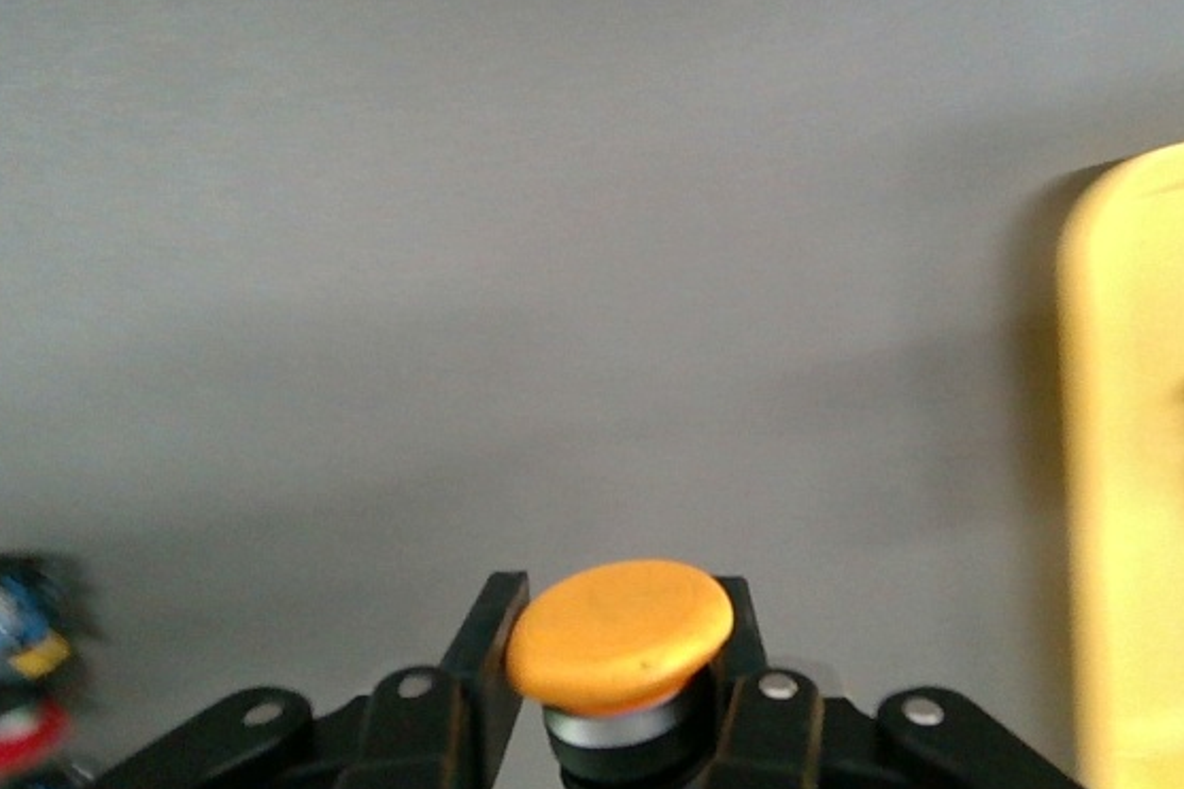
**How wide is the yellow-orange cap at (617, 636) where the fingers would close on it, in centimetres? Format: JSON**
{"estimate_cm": 3.9}

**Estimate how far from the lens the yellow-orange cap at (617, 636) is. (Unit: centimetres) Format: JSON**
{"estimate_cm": 13.6}

